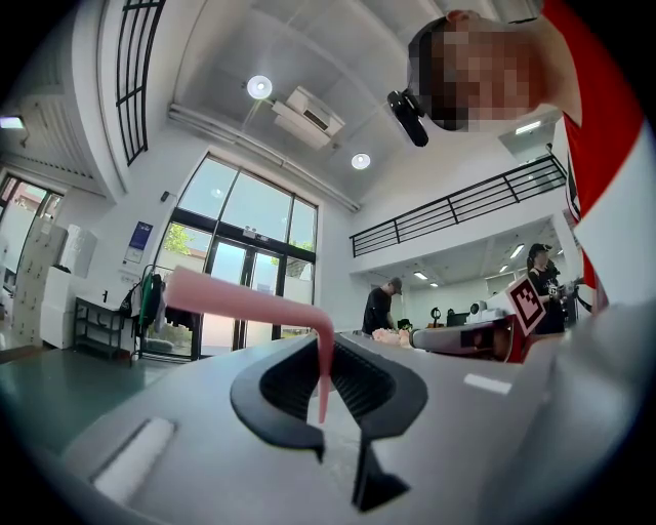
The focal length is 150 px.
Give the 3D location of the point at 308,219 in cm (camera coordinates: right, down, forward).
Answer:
(-54.5, -123.2, 457.9)

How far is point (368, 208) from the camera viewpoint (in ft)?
16.543

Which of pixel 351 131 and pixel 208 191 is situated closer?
pixel 208 191

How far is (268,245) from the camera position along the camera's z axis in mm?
3444

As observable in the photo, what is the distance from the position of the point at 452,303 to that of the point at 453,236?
15.158 feet

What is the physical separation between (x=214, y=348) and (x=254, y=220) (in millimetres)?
2805

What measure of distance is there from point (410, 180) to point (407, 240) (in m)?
1.937

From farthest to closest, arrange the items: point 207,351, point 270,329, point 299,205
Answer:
point 299,205
point 270,329
point 207,351

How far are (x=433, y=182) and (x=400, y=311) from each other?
5.795 metres

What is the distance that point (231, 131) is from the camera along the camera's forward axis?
2563mm

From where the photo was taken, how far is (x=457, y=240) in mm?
2888

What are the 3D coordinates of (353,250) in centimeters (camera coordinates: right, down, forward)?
(91.8, -33.3, 517.7)

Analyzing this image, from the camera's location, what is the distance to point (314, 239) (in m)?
4.535

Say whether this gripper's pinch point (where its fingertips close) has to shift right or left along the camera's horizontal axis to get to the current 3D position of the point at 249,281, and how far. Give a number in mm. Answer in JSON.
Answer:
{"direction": "left", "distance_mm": 1606}

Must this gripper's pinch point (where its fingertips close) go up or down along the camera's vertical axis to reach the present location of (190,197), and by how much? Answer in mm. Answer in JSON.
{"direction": "up", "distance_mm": 1329}

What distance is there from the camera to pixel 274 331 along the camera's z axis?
3124mm

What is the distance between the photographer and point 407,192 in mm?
4066

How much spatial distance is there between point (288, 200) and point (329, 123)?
229.4cm

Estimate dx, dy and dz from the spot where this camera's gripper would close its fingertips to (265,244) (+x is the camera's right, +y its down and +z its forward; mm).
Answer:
(-1390, -421, 3309)

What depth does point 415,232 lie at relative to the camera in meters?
3.729

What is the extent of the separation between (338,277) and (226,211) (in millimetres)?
3342

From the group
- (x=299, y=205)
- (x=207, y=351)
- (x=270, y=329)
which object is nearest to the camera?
(x=207, y=351)

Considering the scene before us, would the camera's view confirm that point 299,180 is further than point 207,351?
Yes

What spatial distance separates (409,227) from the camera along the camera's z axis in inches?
151.70

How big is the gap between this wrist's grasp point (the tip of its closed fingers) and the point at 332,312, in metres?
4.107

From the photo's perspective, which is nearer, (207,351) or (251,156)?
(207,351)

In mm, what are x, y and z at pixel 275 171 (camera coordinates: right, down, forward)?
(-1351, -2367, 3682)
